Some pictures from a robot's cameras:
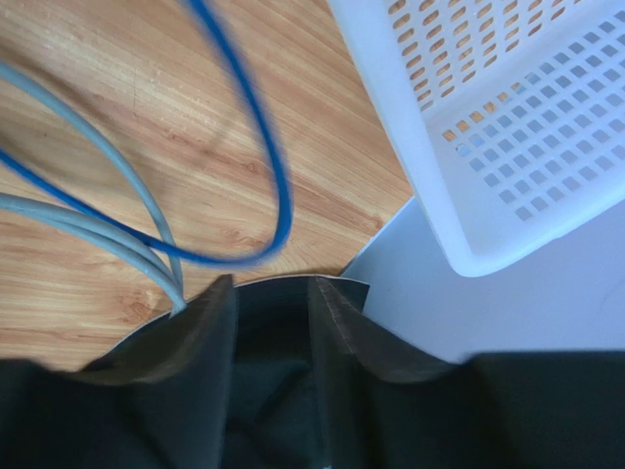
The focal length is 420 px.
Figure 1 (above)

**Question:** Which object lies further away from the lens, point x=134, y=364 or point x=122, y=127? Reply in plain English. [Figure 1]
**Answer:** Of point x=134, y=364 and point x=122, y=127, the camera is farther from point x=122, y=127.

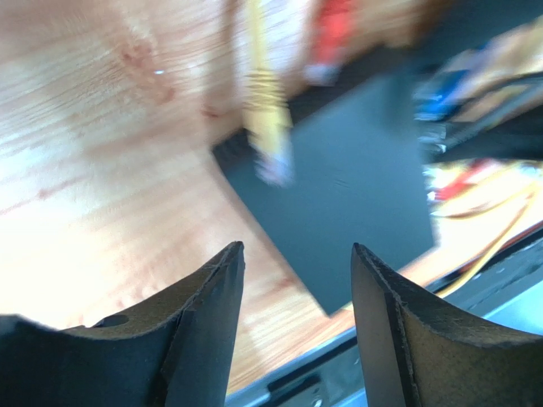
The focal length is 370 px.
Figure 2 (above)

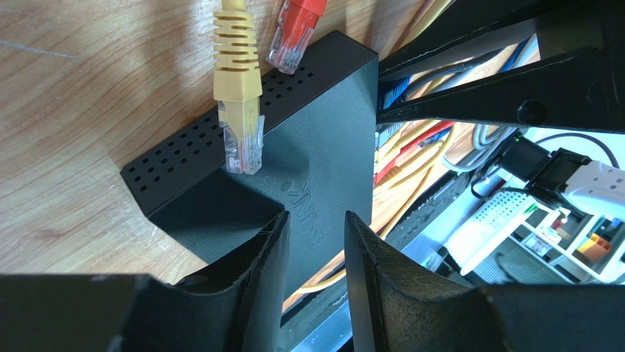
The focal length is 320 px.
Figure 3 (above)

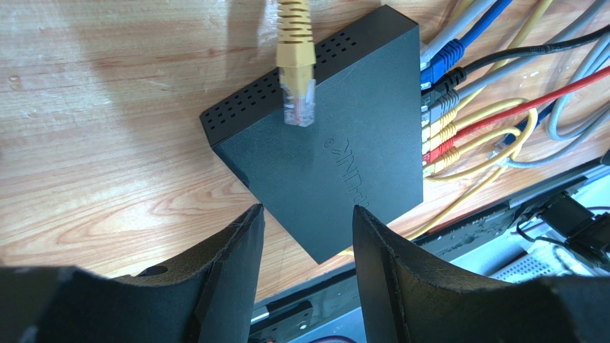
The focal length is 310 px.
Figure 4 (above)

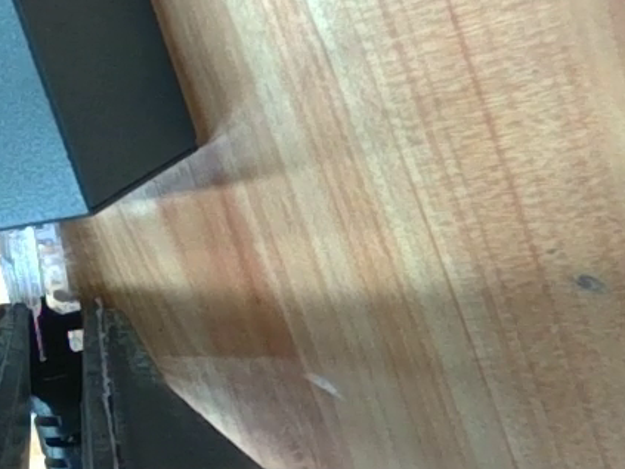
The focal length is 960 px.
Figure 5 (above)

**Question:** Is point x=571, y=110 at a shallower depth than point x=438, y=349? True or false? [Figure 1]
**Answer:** true

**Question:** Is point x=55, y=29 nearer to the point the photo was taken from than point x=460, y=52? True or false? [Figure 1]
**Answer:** true

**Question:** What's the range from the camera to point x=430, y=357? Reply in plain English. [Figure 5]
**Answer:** The z-distance from the camera to point x=430, y=357 is 5.0 in.

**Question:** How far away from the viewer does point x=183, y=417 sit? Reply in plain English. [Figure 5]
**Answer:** Point x=183, y=417 has a depth from the camera of 3.8 in.

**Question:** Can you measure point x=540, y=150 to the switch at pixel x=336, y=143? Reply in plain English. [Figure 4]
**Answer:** From point x=540, y=150 to the switch at pixel x=336, y=143 it is 14.5 in.

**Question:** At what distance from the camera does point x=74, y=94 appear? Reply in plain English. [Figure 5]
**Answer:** Point x=74, y=94 lies at roughly 4.3 in from the camera.

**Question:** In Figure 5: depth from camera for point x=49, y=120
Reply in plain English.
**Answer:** Point x=49, y=120 sits 4.2 in from the camera.

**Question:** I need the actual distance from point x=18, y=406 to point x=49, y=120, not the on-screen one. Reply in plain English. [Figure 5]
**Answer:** Point x=18, y=406 and point x=49, y=120 are 1.3 in apart.

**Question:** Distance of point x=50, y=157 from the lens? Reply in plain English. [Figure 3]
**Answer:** The estimated depth of point x=50, y=157 from the camera is 3.6 in.

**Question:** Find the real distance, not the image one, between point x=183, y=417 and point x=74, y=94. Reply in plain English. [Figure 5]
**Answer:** Going straight from point x=183, y=417 to point x=74, y=94 covers 1.6 in.

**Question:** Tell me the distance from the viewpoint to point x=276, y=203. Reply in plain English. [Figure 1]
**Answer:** From where the picture was taken, point x=276, y=203 is about 11.7 in away.

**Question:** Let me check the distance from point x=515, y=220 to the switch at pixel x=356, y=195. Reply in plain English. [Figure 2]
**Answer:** A straight line from point x=515, y=220 to the switch at pixel x=356, y=195 would be 10.1 in long.

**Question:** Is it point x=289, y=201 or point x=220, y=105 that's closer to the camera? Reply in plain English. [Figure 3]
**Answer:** Checking point x=289, y=201 against point x=220, y=105, the one with less depth is point x=220, y=105.

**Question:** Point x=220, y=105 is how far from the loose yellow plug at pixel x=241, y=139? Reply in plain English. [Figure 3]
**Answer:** Taking depth into account, the loose yellow plug at pixel x=241, y=139 and point x=220, y=105 are 0.4 in apart.

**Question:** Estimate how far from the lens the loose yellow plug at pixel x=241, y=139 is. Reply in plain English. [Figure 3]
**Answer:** Along the camera's viewing axis, the loose yellow plug at pixel x=241, y=139 is 3.6 in out.

